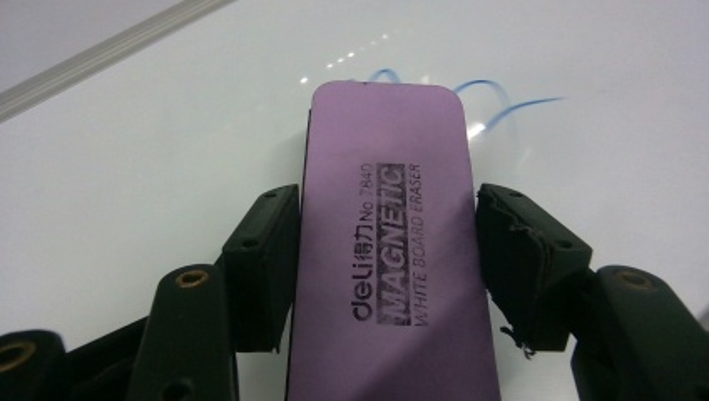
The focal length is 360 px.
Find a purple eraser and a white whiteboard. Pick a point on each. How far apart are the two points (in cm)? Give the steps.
Purple eraser: at (392, 338), depth ≈ 7.9 cm
White whiteboard: at (141, 159), depth ≈ 15.6 cm
Gap across the image ≈ 11.1 cm
Depth gap = 15.6 - 7.9 = 7.7 cm
Total distance = √(gap across the image² + depth gap²) = √(11.1² + 7.7²) = 13.5 cm
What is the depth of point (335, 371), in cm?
7.6
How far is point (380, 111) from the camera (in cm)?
10.3
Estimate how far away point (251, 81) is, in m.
0.169
